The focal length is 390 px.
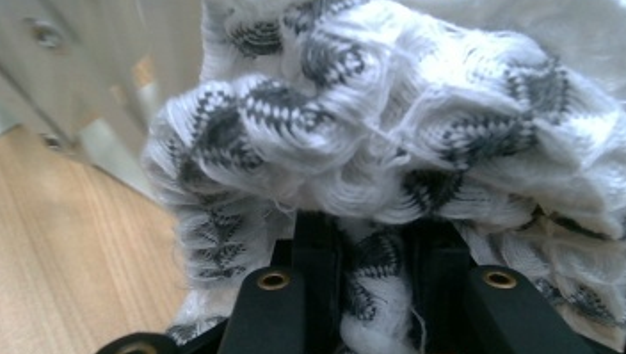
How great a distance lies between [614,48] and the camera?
0.222ft

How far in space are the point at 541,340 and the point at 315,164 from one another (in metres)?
0.042

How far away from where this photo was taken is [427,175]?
0.221ft

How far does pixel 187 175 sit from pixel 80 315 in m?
0.116

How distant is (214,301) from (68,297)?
100 millimetres

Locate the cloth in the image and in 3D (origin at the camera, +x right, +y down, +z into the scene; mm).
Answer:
(418, 111), at (17, -10, 60)

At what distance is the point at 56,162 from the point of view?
190mm

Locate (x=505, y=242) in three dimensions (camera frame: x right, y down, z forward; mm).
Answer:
(43, 15, 82)

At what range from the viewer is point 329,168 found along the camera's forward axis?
64 mm

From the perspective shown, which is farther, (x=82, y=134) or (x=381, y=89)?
(x=82, y=134)

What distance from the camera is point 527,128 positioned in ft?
0.197

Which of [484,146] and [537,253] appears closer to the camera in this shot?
[484,146]

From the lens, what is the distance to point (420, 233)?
3.03 inches

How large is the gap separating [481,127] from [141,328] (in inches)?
5.80

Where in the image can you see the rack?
(70, 57)

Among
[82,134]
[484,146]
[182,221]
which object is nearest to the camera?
[484,146]

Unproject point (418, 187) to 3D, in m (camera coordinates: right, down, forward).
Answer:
(0.019, 0.002, 0.069)

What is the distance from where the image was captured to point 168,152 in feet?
0.238

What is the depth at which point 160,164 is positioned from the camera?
0.245 feet
